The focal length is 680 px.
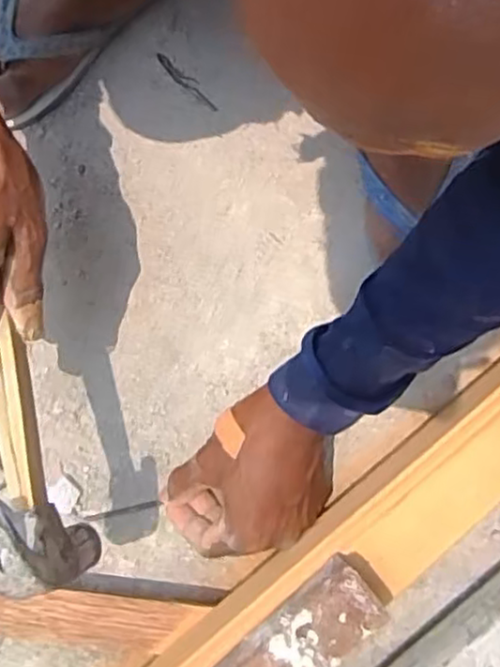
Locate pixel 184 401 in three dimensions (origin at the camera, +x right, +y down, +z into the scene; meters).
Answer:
(-0.051, 0.053, 0.522)

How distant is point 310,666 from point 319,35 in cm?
32.2

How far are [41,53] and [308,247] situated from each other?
26.6 cm

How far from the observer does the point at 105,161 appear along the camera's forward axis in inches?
21.79

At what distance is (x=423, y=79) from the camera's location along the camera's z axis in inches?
5.54

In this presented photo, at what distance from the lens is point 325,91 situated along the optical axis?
164mm

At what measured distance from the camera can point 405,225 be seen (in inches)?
20.14

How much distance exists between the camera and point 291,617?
1.211 ft

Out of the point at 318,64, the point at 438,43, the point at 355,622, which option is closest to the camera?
the point at 438,43

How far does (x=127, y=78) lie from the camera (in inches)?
22.23

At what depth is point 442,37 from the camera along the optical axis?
5.08 inches

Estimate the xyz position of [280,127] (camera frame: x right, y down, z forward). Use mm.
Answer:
(25, -175, 567)

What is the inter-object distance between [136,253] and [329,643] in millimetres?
318

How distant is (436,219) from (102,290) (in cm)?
27.4

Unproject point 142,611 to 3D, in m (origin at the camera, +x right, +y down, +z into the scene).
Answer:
(-0.073, 0.187, 0.459)

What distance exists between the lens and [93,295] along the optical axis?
53.3 centimetres

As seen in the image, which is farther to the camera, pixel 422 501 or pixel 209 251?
pixel 209 251

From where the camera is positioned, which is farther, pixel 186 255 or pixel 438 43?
pixel 186 255

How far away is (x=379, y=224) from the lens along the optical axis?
0.52m

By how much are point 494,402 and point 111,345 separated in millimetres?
280

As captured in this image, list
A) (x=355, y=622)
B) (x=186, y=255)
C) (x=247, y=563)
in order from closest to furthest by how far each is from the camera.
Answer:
(x=355, y=622) < (x=247, y=563) < (x=186, y=255)

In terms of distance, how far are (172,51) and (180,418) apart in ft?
1.02

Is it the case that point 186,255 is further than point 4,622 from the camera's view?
Yes
